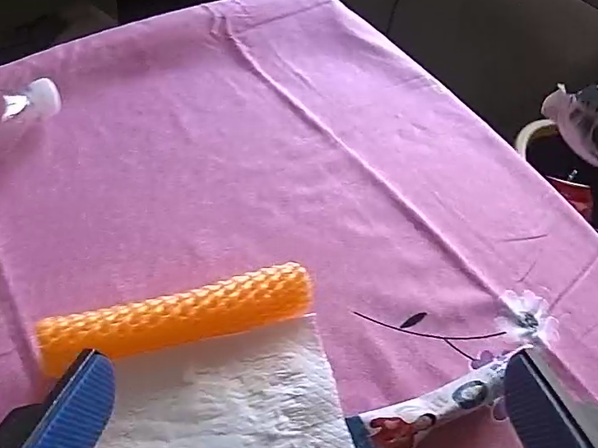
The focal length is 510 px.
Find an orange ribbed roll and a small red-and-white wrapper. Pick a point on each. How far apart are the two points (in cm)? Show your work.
Orange ribbed roll: at (173, 318), depth ≈ 22.7 cm
Small red-and-white wrapper: at (428, 421), depth ≈ 24.3 cm
Offset across the image ≈ 13.8 cm
Depth offset = 24.3 − 22.7 = 1.6 cm
Straight-line distance = √(offset across the image² + depth offset²) = √(13.8² + 1.6²) = 13.9 cm
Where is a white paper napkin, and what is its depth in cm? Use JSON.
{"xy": [223, 437], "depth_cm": 22.2}
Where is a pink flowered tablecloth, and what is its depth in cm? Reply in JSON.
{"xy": [231, 141], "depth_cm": 39.2}
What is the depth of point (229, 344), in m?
0.249
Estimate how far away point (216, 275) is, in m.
0.314
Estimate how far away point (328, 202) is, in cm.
36.7
